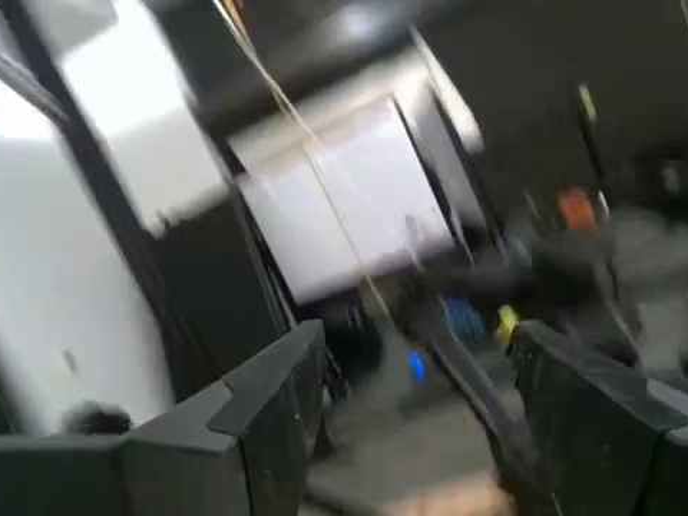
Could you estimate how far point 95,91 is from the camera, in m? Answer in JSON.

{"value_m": 3.3}

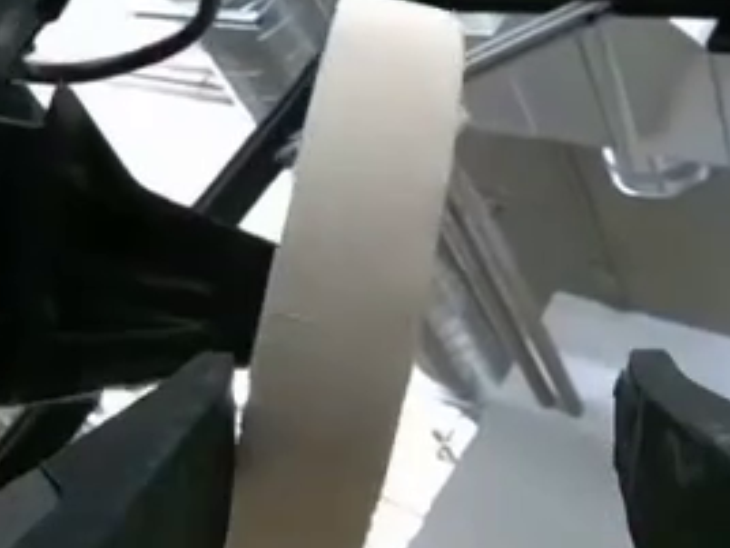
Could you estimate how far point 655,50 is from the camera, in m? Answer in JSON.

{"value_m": 1.9}

